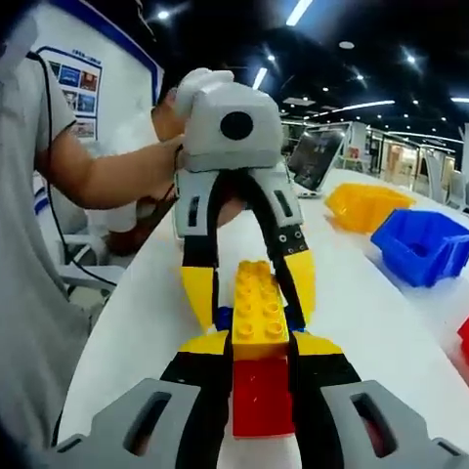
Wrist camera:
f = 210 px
* **the yellow block @ (260, 336)_width:** 3.0 cm
* **nearer to lens (the yellow block @ (260, 336) / the laptop @ (320, 144)):** the yellow block
* **the blue bin @ (425, 246) observed depth:** 29.4 cm
* **d(the blue bin @ (425, 246), the yellow block @ (260, 336)):** 36.6 cm
